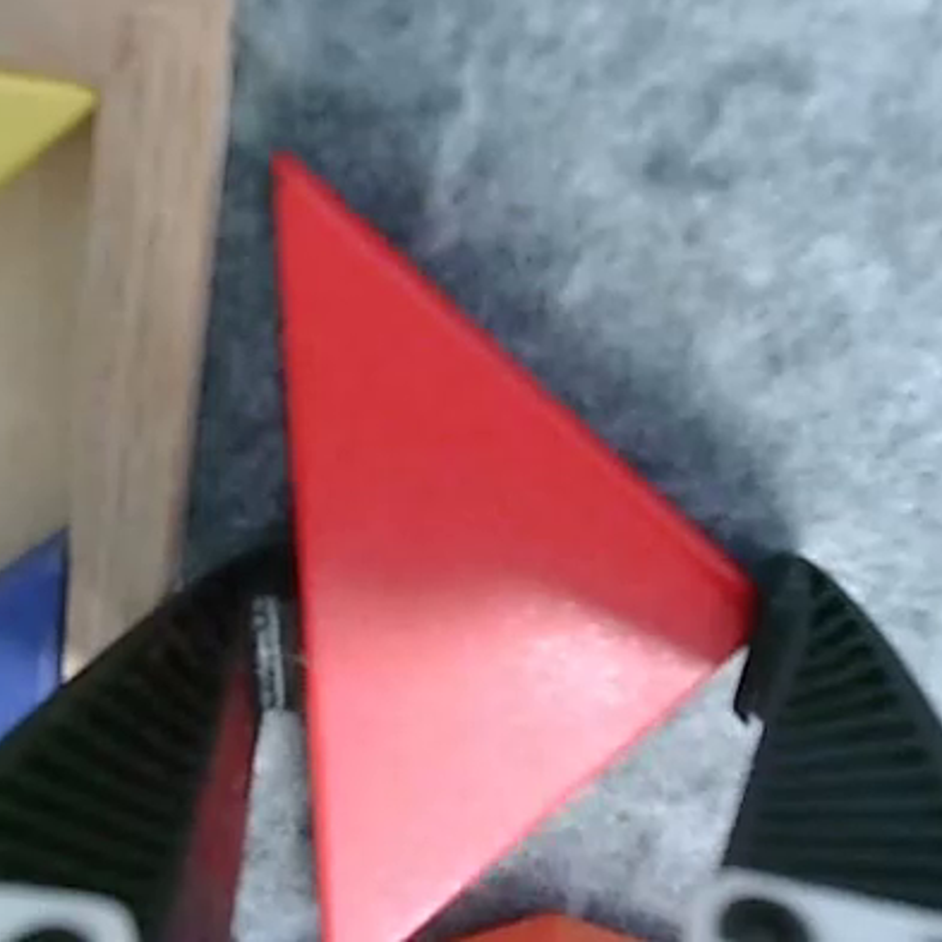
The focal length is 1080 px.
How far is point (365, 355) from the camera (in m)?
0.098
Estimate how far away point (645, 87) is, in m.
0.101
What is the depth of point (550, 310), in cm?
10.8
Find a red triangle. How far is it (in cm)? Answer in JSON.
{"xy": [514, 607], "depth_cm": 10.5}
